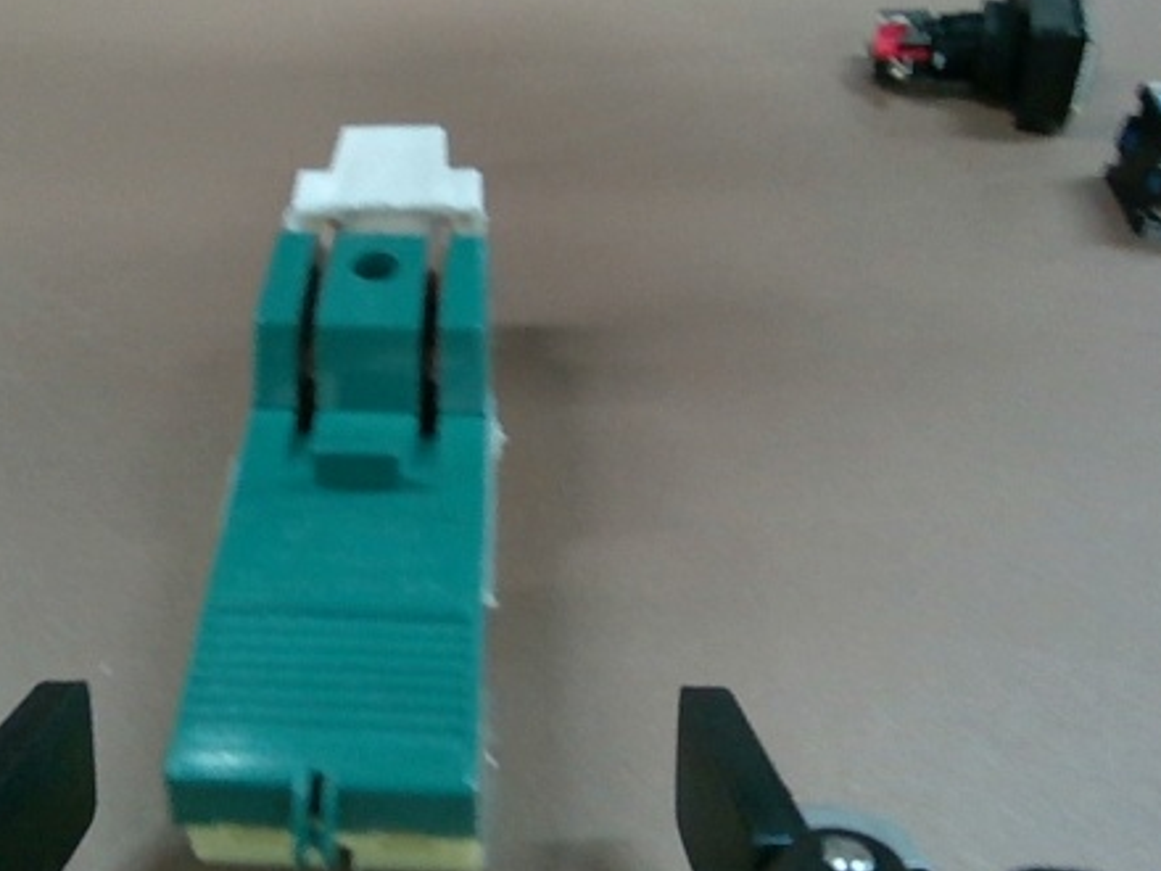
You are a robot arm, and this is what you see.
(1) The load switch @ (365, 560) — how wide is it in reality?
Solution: 1.8 in
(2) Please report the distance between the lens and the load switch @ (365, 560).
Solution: 6.4 in
